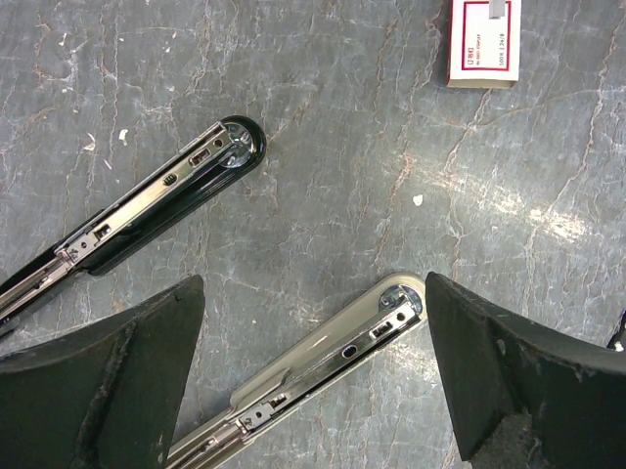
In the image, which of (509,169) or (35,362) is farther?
(509,169)

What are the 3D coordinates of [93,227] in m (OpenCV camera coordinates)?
(-0.142, -0.005, 0.239)

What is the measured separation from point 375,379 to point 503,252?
0.119 m

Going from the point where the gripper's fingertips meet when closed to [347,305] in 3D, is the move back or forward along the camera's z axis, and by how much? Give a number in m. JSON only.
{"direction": "forward", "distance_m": 0.107}

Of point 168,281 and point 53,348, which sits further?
point 168,281

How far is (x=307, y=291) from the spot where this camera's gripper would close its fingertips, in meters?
0.110

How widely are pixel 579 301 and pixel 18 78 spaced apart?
0.407 meters

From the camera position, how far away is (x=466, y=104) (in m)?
0.243

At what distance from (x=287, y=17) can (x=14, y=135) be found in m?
0.207

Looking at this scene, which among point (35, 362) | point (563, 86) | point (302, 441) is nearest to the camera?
point (35, 362)

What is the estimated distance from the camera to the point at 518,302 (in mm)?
248

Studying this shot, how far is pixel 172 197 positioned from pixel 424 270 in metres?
0.167

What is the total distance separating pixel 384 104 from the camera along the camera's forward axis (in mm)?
246

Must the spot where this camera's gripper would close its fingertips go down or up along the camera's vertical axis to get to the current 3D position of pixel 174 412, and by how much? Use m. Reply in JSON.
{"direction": "down", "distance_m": 0.036}

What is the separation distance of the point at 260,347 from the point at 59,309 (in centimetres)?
14.8

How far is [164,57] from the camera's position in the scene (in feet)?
0.836

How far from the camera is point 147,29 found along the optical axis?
25.4 cm

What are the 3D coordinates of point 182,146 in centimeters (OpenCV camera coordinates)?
(-9.2, -6.0, 25.8)

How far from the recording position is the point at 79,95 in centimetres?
26.1

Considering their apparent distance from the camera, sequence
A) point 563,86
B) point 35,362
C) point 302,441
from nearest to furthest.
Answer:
point 35,362 < point 563,86 < point 302,441

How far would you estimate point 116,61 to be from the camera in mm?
257

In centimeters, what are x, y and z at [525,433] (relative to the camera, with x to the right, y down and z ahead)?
(4.2, 4.1, 7.8)

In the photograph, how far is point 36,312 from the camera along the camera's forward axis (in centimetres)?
27.3

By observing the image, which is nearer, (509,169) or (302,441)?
(509,169)

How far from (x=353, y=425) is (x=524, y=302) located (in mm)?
141

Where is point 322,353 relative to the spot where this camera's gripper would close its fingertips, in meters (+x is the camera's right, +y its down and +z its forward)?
(0.004, 0.056, 0.095)

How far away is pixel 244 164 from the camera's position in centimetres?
24.3
